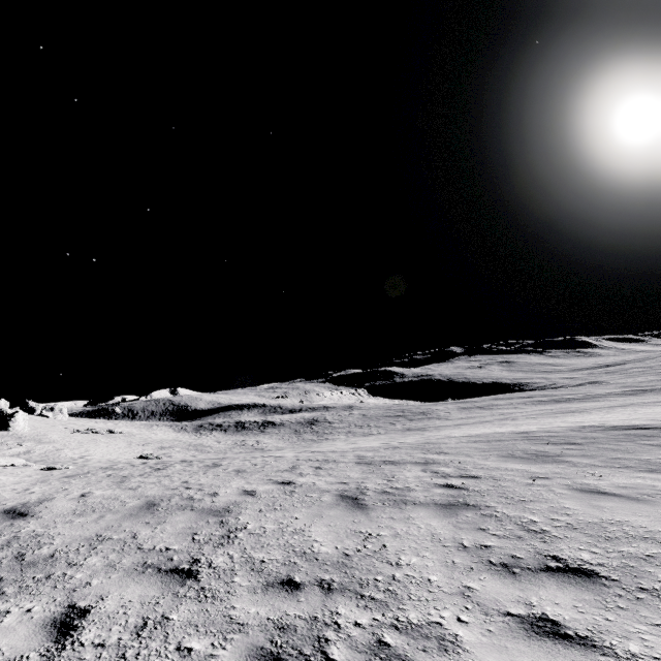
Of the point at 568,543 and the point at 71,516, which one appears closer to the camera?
the point at 568,543

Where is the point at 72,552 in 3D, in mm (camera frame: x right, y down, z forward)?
(-3643, 3132, 4672)

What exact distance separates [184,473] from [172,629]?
9063mm

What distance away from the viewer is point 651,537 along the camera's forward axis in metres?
3.71

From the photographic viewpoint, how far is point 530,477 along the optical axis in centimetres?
669

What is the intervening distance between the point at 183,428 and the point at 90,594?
67.2 metres

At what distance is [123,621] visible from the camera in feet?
9.79

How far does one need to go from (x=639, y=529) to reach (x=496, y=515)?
1568 millimetres

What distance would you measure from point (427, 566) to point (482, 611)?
852 mm

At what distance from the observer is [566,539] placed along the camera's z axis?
387 centimetres

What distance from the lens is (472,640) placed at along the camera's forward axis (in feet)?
7.97

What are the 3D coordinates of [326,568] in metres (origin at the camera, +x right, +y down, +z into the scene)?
(-0.04, 2.66, 3.69)

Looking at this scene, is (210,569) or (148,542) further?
(148,542)

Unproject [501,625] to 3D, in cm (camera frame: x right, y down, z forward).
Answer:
(133, 230, 257)

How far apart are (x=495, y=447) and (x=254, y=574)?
33.0 ft

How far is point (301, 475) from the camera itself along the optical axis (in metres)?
8.84

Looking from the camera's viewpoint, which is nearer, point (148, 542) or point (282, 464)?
point (148, 542)

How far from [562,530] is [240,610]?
387 centimetres

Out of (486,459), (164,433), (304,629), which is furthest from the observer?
(164,433)

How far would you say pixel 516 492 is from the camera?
19.0 ft

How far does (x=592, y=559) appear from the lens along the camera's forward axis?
340 cm

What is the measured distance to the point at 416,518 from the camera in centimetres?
493

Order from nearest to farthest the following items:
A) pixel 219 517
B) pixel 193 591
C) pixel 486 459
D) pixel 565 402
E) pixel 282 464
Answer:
pixel 193 591 → pixel 219 517 → pixel 486 459 → pixel 282 464 → pixel 565 402
